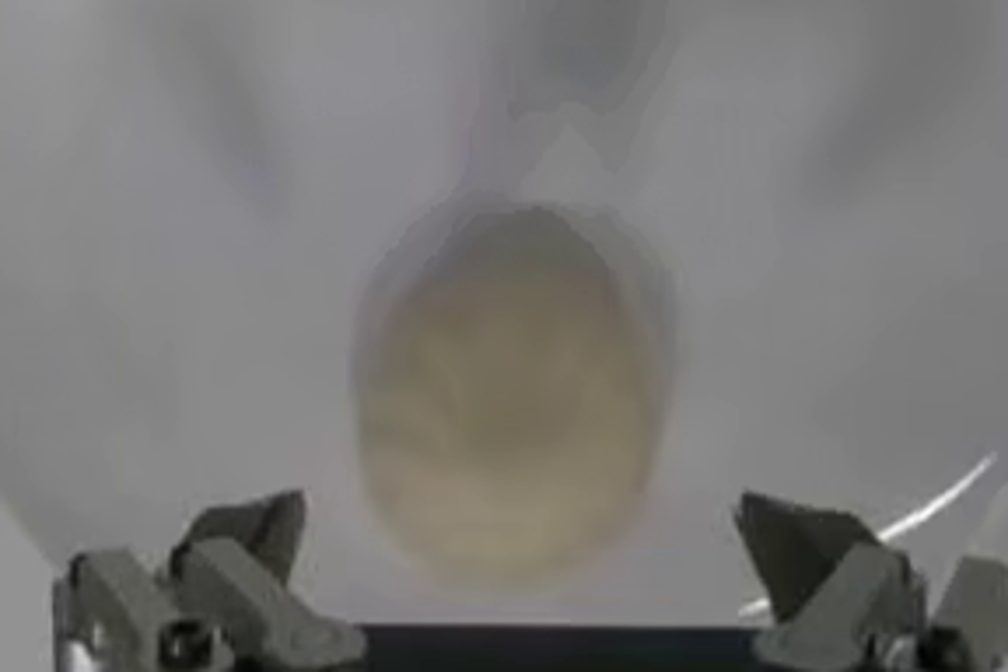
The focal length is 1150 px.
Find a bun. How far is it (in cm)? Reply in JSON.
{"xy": [505, 386], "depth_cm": 31.3}
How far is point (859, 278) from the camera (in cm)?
31.3
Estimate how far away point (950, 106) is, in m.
0.306
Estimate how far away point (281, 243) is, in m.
0.307
